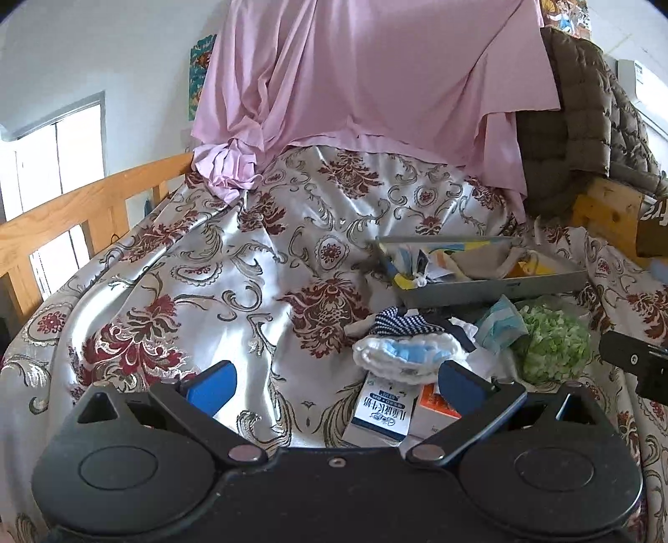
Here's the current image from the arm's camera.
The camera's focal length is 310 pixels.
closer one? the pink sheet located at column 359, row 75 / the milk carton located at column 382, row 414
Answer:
milk carton
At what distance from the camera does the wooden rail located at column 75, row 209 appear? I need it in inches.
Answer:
13.6
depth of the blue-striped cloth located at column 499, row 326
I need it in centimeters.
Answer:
37.9
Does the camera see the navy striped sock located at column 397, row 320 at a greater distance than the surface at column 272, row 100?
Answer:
no
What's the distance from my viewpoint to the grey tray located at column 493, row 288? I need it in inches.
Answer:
16.2
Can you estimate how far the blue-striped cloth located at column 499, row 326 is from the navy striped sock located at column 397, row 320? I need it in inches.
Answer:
6.4
